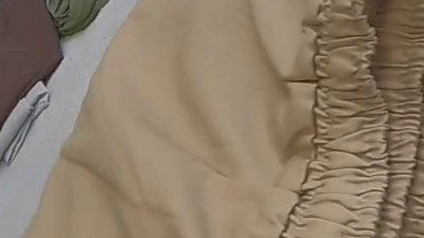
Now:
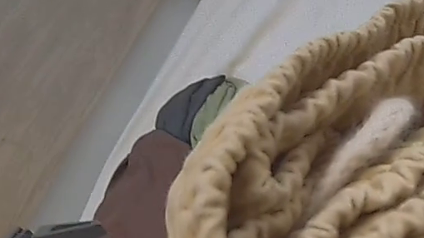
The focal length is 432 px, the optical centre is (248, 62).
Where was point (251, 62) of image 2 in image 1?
out of view
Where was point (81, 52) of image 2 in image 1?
out of view
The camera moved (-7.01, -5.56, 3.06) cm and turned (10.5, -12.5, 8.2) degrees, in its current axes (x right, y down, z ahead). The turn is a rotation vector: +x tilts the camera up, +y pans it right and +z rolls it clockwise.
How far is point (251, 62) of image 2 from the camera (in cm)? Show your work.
In image 1: out of view, so can't triangulate
Depth ≈ 61.8 cm
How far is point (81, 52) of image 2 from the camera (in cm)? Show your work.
In image 1: out of view, so can't triangulate
Depth ≈ 102.2 cm
